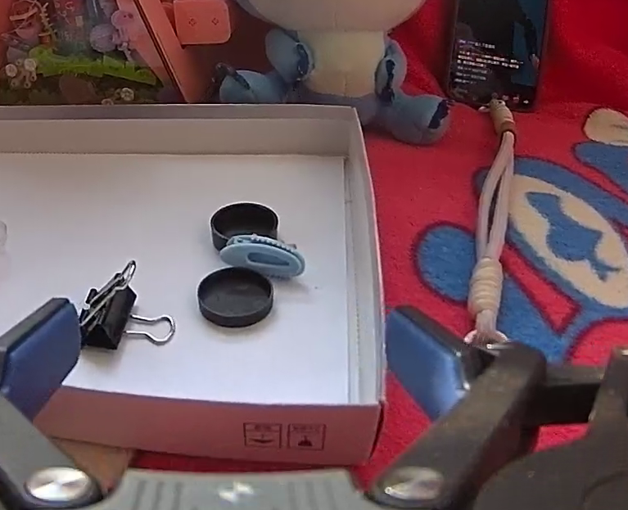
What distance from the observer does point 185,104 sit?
0.399 metres

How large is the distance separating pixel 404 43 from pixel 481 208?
20.0cm

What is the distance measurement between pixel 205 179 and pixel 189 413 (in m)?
0.194

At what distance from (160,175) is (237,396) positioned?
0.574 feet

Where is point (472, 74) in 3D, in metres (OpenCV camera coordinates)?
(0.130, -0.141, 0.464)

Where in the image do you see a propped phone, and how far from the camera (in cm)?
(502, 6), 44.1 cm

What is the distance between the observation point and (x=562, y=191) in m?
0.350

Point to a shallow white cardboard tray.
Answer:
(361, 264)

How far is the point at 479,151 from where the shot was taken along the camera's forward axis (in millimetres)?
396

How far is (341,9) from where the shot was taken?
14.28 inches

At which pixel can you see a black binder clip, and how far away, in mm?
(115, 315), 245 mm

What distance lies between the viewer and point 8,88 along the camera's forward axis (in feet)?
1.333

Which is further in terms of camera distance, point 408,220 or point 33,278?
point 408,220

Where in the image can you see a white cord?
(492, 248)

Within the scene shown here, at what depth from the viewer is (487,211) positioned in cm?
32.0

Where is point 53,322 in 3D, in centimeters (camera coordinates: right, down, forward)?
(-5.0, 1.4, 11.0)

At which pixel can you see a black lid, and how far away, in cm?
[236, 297], 26.9 cm

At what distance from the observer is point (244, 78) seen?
0.375 metres

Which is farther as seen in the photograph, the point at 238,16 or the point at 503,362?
the point at 238,16

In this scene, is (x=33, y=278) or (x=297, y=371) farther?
(x=33, y=278)

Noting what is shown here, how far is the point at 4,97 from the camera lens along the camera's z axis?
409 mm

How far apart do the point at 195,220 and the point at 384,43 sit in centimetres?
18.4
